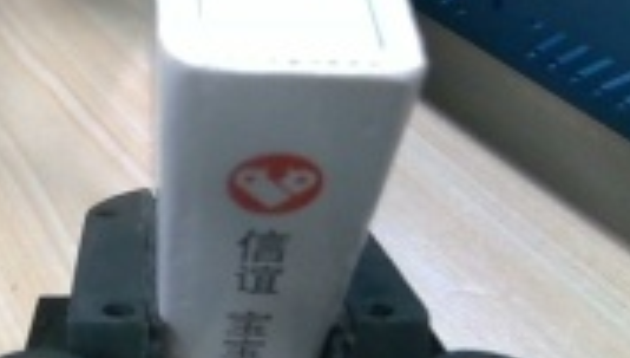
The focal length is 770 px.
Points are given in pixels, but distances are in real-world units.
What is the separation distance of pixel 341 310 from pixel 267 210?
22 mm

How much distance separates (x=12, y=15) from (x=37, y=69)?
0.04 metres

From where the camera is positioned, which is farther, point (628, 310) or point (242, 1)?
point (628, 310)

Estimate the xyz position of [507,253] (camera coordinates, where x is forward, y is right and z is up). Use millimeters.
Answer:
(188, 42, -17)

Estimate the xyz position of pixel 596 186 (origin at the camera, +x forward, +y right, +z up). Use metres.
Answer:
(0.198, 0.064, -0.002)

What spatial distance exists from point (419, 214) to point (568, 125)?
4.5 cm

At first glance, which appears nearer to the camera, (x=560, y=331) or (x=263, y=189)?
(x=263, y=189)

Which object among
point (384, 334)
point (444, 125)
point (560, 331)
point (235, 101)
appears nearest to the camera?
point (235, 101)

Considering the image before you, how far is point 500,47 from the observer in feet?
0.73

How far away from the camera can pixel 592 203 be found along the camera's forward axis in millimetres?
195

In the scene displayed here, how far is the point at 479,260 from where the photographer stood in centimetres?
18.7

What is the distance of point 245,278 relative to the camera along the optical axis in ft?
0.22

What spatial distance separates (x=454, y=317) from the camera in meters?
0.18

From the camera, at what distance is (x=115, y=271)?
8.1 cm

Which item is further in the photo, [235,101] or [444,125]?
[444,125]

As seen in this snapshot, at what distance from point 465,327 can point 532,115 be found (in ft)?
0.21

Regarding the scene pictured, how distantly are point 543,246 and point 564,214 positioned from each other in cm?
1.0

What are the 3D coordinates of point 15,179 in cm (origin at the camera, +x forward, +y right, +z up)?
(21.1, -8.6, 0.0)

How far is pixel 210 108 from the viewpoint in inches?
2.06

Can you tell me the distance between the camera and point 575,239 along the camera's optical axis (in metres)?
0.19

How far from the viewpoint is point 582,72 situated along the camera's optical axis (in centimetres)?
20.3

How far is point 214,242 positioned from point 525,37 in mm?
165

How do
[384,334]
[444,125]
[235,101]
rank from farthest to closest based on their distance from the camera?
[444,125]
[384,334]
[235,101]
